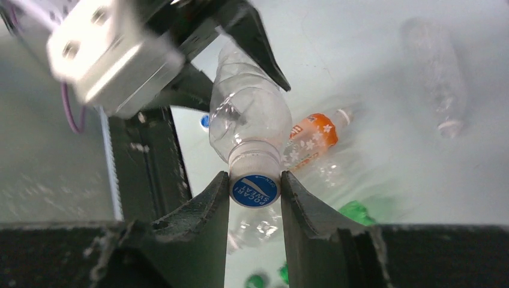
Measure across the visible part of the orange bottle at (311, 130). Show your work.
Real size ≈ 6.1 cm
Opposite edges: (304, 118), (325, 152)
Size in the image = √((325 - 304)² + (152 - 118)²) = 40 px
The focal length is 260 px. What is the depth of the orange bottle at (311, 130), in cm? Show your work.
Depth = focal length · real size / size in the image = 260 · 6.1 / 40 = 39.6 cm
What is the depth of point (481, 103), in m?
0.453
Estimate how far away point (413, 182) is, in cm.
42.1
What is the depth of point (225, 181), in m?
0.127
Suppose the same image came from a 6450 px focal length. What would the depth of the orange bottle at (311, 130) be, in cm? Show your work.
Depth = focal length · real size / size in the image = 6450 · 6.1 / 40 = 983.6 cm
